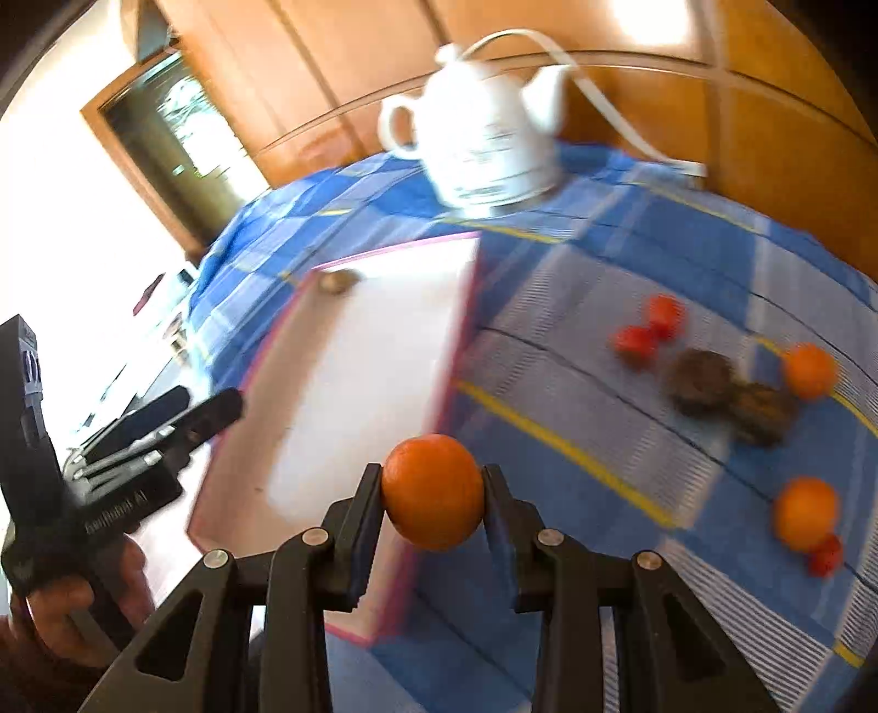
Could you work out the distance between the small red fruit at (665, 313) and the tomato at (632, 343)? [centimeters] -> 3.7 cm
Width across the orange at (431, 479), please. [centimeters] -> 3.2 cm
Find the distance between the tomato at (632, 343) and the camera. [centimeters] -> 17.2 cm
